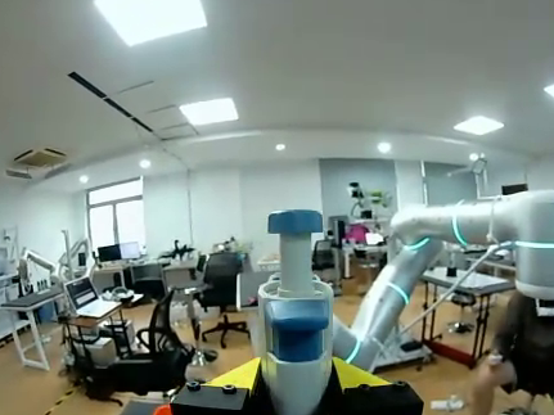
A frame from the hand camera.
[request] depth of the spot at pixel 223,288
Round it.
[reply] Looks like 10 feet.
[request] Find the distance between the spot at pixel 321,165 and the camera. Round it.
[reply] 18 feet.
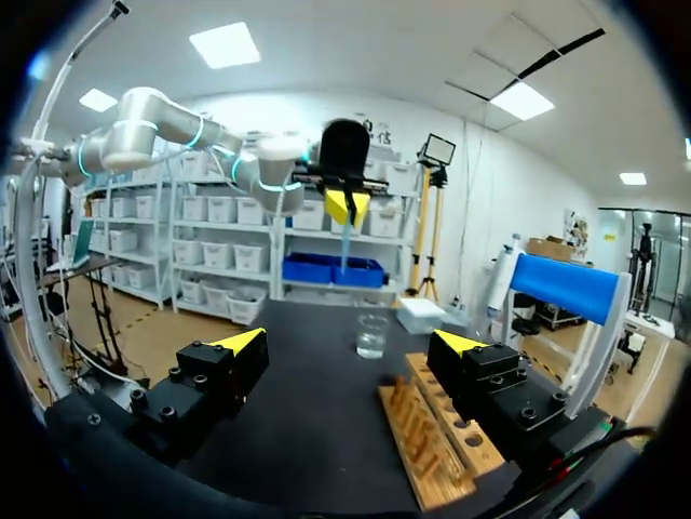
[request] depth of the spot at pixel 339,247
Round it.
[reply] Looks like 8 feet.
[request] Find the distance between the spot at pixel 166,260 and the camera. Round it.
[reply] 7 feet.
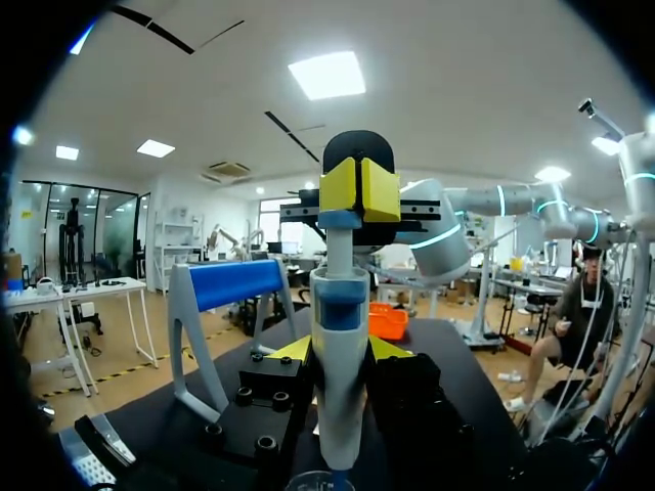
[request] depth of the spot at pixel 220,88
Round it.
[reply] Looks like 5 feet.
[request] Find the distance between the spot at pixel 295,136 and the camera. Round it.
[reply] 9 feet.
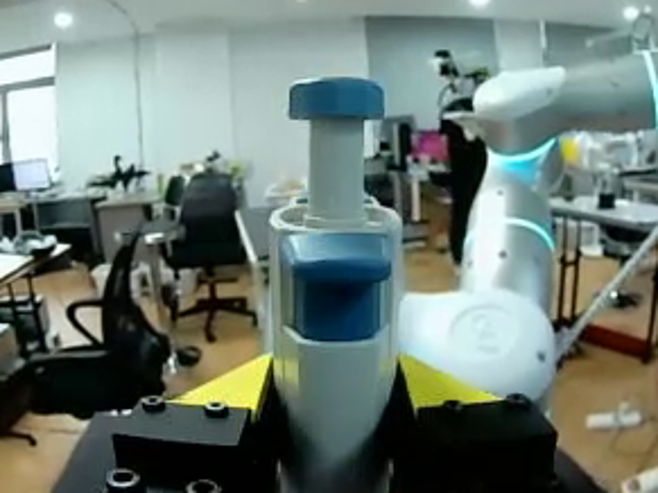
[request] depth of the spot at pixel 218,340
Round it.
[reply] Looks like 9 feet.
[request] Find the distance between the spot at pixel 613,421 and the camera. Round it.
[reply] 5 feet.
